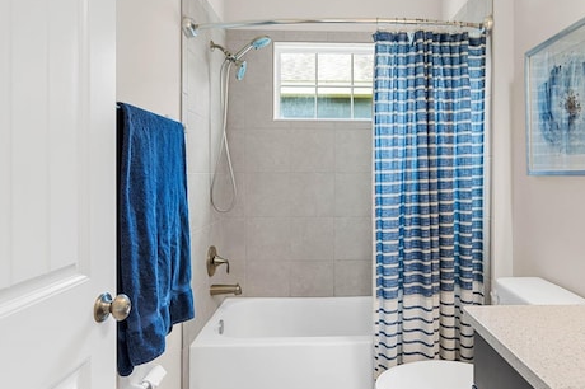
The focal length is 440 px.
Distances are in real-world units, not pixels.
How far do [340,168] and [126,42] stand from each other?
163 centimetres

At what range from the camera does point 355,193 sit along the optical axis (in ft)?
9.39

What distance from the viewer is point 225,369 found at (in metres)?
2.16

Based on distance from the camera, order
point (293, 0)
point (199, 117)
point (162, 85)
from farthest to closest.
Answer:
point (293, 0), point (199, 117), point (162, 85)

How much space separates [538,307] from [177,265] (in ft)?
3.89

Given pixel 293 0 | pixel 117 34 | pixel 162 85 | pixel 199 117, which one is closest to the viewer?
pixel 117 34

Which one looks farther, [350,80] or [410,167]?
[350,80]

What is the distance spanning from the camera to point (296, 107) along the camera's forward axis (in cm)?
294

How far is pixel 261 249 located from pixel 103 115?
6.53 ft

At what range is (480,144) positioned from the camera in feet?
6.71

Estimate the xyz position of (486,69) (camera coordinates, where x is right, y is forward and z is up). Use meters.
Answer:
(0.93, 2.02, 0.60)

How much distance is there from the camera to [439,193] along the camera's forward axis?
2.05 m

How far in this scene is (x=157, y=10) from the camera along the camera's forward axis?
1761 mm

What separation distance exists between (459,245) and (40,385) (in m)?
1.78

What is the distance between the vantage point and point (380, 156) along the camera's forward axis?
206 cm

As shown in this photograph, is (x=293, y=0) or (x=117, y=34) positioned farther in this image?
(x=293, y=0)

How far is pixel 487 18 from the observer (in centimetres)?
198

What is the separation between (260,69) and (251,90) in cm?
15

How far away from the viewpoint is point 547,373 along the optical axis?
703 mm

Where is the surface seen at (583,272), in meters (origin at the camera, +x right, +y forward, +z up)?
(0.98, 1.41, -0.26)

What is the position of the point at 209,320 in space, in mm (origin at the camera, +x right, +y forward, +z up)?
(-446, 2475, -690)

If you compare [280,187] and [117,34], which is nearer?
[117,34]

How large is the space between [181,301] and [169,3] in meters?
1.22
